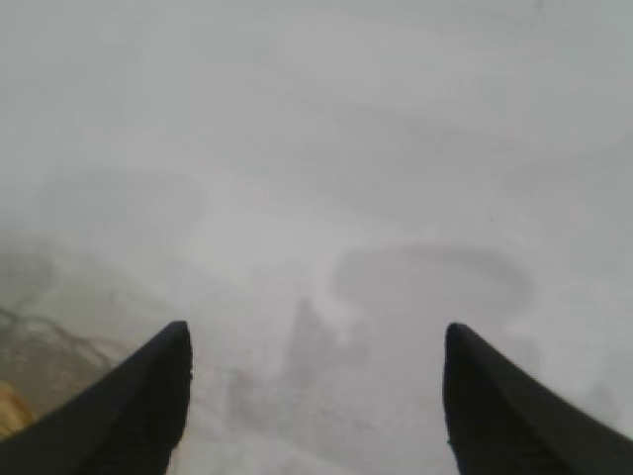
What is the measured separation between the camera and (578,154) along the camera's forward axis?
0.747 feet

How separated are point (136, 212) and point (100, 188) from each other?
0.088ft

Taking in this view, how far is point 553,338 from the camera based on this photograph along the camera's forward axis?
21.3cm

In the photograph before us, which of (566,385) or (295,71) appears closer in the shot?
(566,385)

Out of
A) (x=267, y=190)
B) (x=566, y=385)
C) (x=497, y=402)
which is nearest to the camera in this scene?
(x=497, y=402)

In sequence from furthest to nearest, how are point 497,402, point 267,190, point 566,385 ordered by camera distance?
point 267,190, point 566,385, point 497,402

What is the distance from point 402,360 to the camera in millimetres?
222

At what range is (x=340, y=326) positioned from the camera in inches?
9.10

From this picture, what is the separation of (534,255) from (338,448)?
11.9 cm

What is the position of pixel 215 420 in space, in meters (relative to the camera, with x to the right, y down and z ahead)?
(-0.048, 0.088, 0.232)

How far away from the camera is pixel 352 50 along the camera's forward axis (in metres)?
0.263

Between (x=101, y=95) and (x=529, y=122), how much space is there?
228 mm

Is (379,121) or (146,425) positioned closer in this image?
(146,425)

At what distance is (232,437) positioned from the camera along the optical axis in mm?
229

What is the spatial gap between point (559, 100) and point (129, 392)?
0.223 meters

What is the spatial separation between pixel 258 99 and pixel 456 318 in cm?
14.8

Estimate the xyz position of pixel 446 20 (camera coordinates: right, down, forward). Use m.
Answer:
(0.064, -0.103, 0.256)

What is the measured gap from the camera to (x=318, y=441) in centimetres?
22.2

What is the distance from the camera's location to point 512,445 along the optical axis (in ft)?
0.274

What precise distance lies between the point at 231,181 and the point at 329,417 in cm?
12.3

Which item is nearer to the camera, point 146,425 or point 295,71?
point 146,425

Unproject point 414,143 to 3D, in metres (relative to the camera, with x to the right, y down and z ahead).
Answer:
(0.046, -0.040, 0.244)

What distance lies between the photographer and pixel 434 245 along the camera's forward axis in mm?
231
